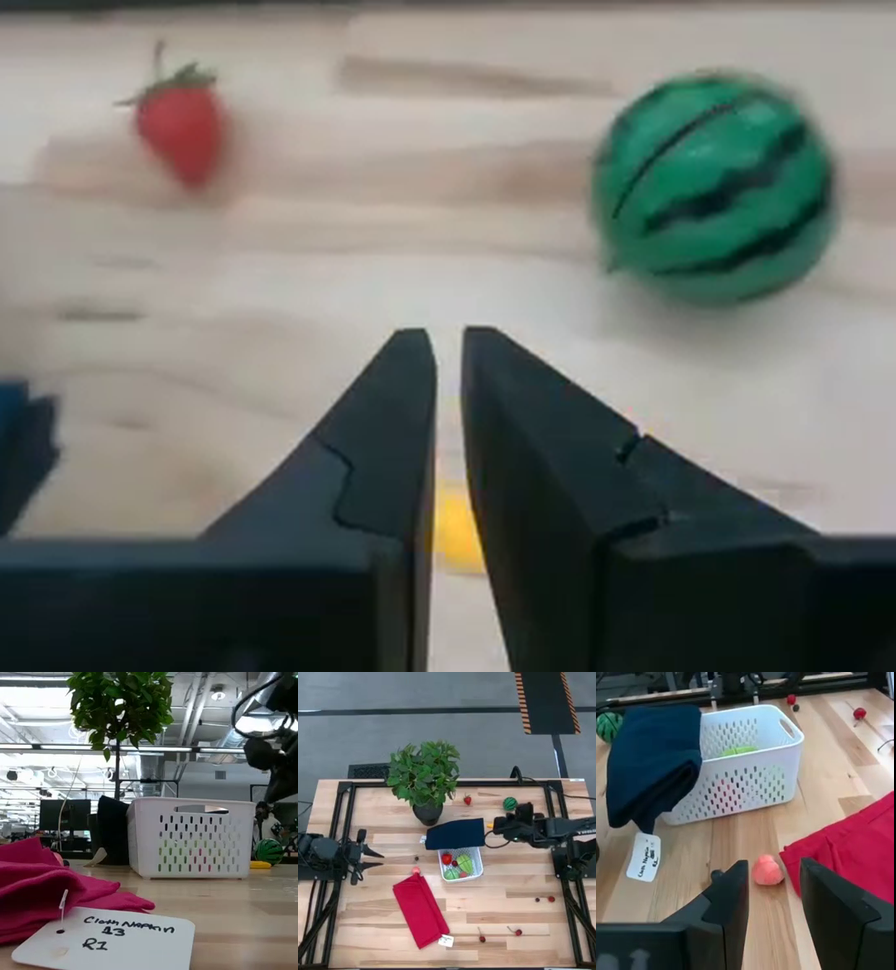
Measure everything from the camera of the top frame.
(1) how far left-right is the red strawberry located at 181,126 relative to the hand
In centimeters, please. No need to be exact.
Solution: 8 to the left
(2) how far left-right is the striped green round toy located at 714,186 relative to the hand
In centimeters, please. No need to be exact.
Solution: 7 to the right
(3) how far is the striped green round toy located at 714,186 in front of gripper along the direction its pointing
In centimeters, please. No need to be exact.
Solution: 9
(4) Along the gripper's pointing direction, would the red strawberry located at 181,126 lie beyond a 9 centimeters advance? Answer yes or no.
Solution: yes
